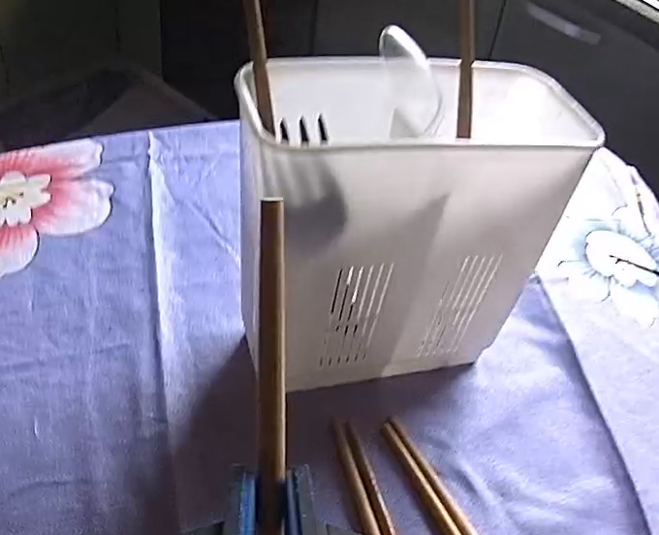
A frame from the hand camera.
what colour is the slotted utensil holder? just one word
white
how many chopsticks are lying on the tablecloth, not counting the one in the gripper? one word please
four
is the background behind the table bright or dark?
the background behind the table is mostly dark.
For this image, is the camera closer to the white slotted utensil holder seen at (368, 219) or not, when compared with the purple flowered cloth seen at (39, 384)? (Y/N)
Y
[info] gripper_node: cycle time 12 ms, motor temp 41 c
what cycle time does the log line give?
12 ms
